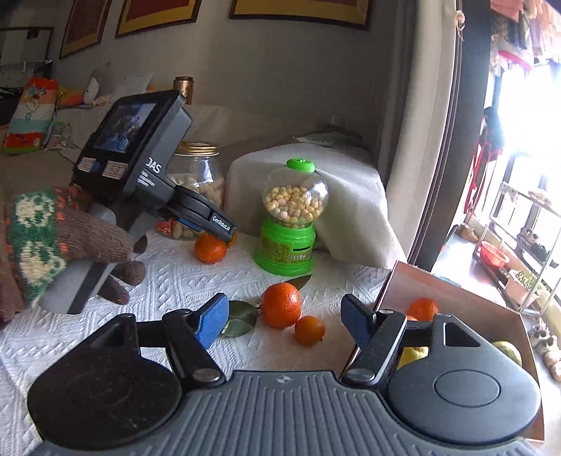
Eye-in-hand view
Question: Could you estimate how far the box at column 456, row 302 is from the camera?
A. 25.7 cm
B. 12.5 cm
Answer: A

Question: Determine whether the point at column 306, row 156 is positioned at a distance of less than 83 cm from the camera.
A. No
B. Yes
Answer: B

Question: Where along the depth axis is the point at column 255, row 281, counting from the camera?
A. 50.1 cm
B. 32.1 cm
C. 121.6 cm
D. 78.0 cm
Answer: B

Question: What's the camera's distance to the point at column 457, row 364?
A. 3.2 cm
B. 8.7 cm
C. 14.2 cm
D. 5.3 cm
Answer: D

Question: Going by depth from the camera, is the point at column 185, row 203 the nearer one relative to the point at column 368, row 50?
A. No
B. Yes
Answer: B

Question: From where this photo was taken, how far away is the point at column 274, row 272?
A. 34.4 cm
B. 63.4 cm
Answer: A

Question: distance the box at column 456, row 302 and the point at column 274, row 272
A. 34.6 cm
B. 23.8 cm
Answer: B

